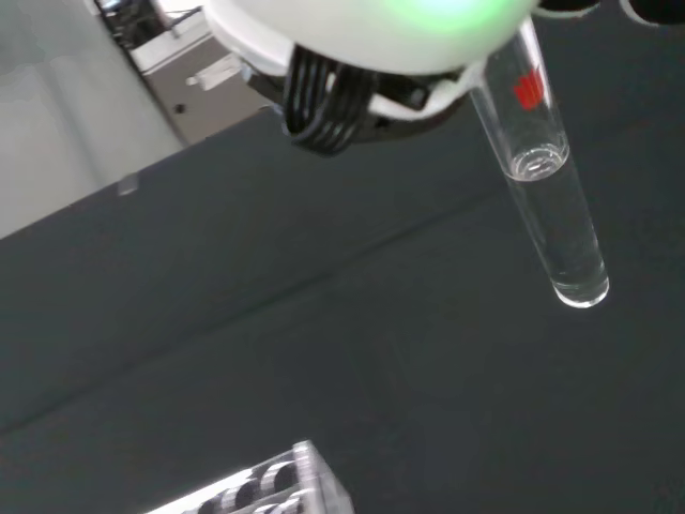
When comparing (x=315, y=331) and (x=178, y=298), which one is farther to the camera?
(x=178, y=298)

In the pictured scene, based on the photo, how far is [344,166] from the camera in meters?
0.669

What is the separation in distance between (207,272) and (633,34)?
0.480 m

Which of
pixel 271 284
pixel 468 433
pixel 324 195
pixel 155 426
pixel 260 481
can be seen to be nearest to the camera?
pixel 260 481

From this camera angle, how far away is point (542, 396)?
0.421 meters

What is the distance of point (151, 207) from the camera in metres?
0.741

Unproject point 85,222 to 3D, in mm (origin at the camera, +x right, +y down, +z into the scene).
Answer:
(-303, -42, 767)

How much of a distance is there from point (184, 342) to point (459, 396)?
0.252 meters

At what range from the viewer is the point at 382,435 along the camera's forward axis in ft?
1.446

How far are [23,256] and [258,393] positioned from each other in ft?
1.356

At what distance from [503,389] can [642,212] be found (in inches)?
7.13

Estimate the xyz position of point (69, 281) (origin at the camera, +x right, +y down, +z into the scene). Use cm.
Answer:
(-29.1, 2.4, 69.4)

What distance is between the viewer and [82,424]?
0.542 meters

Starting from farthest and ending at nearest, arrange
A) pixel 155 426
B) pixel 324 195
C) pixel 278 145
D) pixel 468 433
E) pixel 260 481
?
pixel 278 145 > pixel 324 195 > pixel 155 426 > pixel 468 433 > pixel 260 481

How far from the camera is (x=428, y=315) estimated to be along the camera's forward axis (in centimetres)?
49.8

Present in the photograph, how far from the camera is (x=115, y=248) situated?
2.318 feet

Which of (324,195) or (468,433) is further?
(324,195)

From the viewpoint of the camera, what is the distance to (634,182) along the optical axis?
0.520 meters

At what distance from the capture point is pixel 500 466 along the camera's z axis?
1.311 feet

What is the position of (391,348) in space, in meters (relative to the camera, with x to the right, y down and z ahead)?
(0.034, 0.068, 0.488)

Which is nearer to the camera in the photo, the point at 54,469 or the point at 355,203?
the point at 54,469

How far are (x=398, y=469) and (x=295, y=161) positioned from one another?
0.383 metres

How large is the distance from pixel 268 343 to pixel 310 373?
0.055 meters
